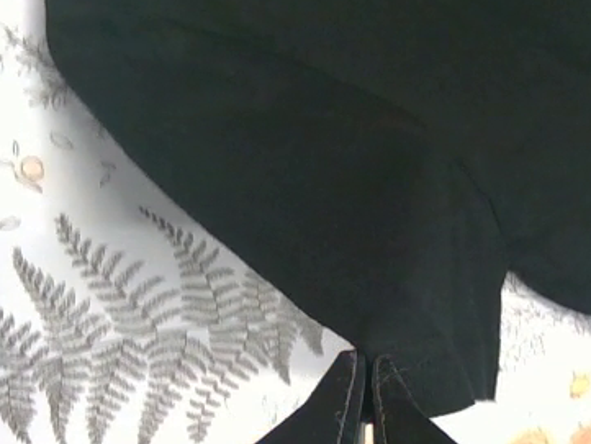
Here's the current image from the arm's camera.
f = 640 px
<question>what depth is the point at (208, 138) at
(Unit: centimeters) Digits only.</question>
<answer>24.9</answer>
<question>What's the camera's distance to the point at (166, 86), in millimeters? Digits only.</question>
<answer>248</answer>
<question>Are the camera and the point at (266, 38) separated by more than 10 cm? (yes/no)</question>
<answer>Yes</answer>
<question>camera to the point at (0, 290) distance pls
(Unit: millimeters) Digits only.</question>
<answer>242</answer>
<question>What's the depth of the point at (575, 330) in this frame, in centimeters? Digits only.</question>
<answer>33.1</answer>
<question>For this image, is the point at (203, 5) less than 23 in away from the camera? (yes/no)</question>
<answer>Yes</answer>
